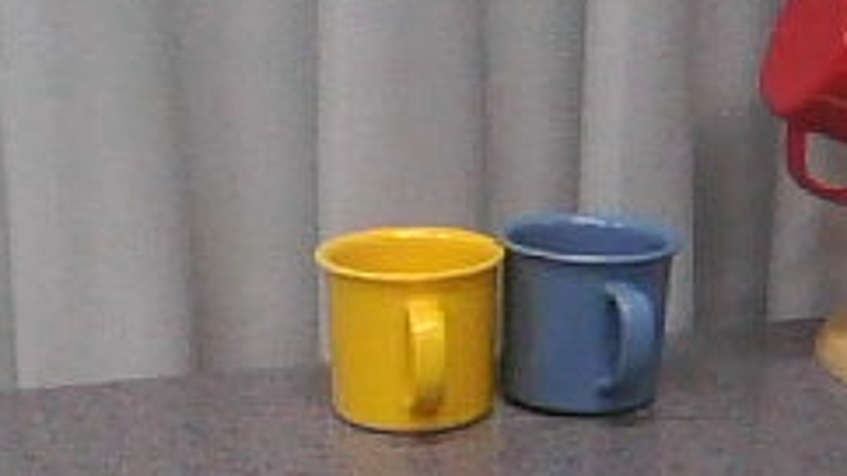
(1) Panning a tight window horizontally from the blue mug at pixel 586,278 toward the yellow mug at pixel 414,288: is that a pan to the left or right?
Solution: Left
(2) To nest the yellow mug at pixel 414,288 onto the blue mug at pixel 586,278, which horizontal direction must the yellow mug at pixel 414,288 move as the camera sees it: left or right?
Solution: Right
